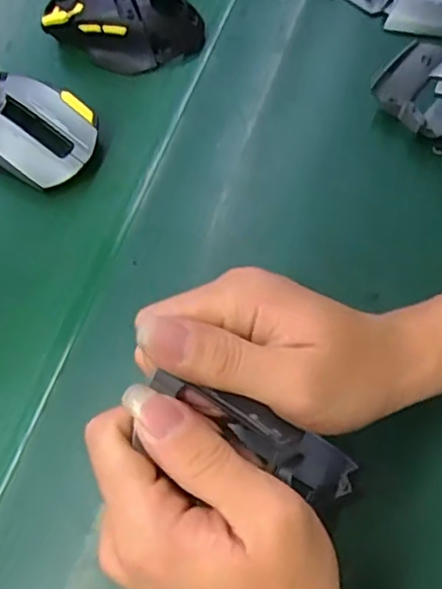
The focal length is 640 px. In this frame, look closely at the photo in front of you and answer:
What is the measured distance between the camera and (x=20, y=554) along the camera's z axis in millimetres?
327

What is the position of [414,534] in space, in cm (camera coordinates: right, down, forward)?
(9.5, 11.7, 31.7)

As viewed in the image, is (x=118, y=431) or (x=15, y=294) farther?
(x=15, y=294)

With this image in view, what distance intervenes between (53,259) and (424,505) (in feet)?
0.826

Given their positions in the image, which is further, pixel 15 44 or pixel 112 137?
pixel 15 44

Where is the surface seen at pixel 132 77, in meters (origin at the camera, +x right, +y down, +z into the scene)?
(-0.063, -0.156, 0.462)

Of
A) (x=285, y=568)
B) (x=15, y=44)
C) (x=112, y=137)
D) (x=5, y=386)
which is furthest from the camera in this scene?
(x=15, y=44)

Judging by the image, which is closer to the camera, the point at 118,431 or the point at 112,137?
the point at 118,431

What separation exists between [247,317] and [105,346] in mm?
149

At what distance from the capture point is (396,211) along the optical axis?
389 millimetres

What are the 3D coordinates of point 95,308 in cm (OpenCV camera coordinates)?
(-7.3, 0.8, 38.2)

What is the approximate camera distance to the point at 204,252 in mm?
395

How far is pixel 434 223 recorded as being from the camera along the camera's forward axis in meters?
0.384

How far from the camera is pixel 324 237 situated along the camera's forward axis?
39.7cm

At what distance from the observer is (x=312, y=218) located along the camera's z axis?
0.401m

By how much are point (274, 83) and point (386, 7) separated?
9.9 centimetres

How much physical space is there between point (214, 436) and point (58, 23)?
0.347 metres

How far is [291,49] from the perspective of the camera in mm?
446

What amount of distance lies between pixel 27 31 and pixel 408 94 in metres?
0.289

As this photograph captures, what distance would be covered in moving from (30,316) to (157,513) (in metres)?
0.204

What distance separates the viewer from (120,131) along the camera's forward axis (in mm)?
440

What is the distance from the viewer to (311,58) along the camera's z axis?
0.442m

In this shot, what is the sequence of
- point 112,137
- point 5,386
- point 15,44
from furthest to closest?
1. point 15,44
2. point 112,137
3. point 5,386
